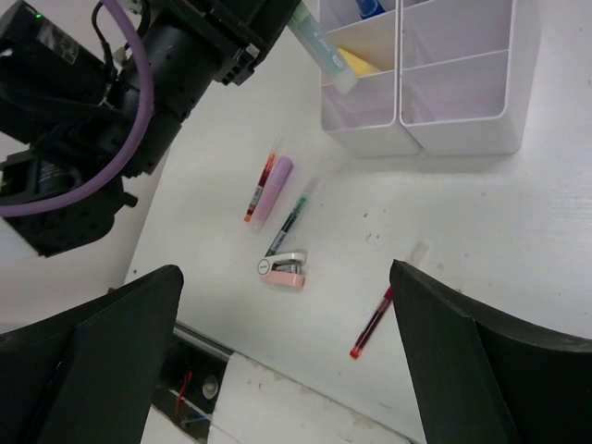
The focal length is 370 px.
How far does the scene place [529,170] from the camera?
0.332m

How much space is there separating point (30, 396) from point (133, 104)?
22.1 cm

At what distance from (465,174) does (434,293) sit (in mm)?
303

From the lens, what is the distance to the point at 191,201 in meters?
0.678

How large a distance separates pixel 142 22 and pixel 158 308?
0.723 feet

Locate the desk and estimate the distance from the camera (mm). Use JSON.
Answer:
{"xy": [480, 240], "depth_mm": 341}

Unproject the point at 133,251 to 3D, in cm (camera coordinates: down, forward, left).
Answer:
(5.8, 79.8, 36.0)

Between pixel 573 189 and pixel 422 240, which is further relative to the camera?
pixel 422 240

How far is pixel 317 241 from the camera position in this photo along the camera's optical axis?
46.3cm

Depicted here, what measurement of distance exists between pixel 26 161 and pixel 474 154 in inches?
15.50

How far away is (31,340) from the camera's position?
0.242 ft

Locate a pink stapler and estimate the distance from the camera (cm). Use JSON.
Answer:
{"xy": [287, 275], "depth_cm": 45.0}

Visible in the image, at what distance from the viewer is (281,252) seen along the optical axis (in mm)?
496

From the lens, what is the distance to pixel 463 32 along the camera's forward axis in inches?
13.35

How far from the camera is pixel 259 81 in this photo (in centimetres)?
65.6

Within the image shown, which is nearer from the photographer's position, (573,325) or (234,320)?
(573,325)

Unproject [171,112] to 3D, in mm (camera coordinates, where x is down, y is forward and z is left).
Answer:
(-82, 264, 92)

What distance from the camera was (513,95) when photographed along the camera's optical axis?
30.1 centimetres

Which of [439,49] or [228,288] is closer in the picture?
[439,49]

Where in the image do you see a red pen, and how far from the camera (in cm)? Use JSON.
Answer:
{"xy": [373, 325], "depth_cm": 38.1}
